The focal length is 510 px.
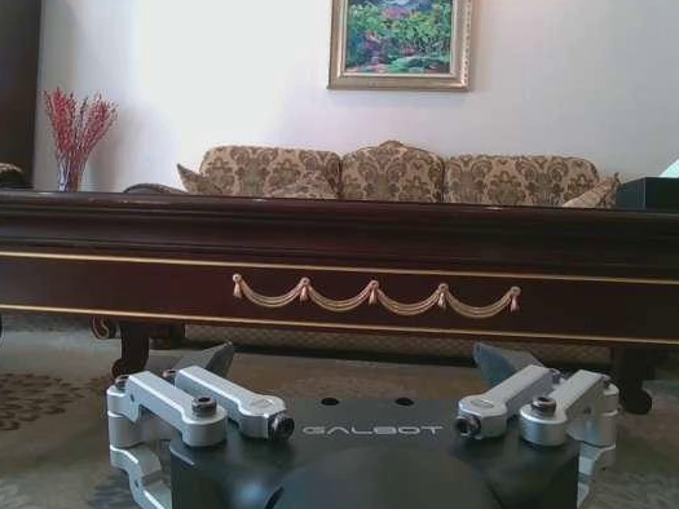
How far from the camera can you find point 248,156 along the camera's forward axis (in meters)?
2.641

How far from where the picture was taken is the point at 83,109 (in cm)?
292.5

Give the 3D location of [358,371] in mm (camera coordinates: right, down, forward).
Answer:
(68, 415, 1825)

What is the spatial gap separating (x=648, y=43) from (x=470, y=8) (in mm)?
996

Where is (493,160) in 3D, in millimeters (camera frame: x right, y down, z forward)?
(779, -478, 2569)

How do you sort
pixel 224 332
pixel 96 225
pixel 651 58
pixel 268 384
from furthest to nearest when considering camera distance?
1. pixel 651 58
2. pixel 224 332
3. pixel 268 384
4. pixel 96 225

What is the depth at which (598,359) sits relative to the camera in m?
1.892

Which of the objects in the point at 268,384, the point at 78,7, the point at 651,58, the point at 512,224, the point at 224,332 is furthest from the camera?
the point at 78,7

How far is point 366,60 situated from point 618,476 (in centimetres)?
245.5

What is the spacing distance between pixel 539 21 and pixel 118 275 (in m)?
2.819

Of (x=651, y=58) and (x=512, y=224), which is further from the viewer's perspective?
(x=651, y=58)

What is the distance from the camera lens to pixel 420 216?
2.532 feet

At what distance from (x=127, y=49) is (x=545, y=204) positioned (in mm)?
2543

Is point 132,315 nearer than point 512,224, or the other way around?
point 512,224

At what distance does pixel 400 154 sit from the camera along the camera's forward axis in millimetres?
2628

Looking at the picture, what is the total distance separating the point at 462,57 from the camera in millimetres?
2832

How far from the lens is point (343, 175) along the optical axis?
262.8 cm

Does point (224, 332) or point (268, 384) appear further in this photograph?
point (224, 332)

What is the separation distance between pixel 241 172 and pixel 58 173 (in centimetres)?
126.8

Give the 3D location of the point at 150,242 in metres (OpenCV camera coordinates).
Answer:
(-0.311, -0.021, 0.828)

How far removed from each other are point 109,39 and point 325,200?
9.467 feet

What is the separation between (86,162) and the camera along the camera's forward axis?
2.980 meters

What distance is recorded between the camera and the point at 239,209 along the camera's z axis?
79.0 centimetres
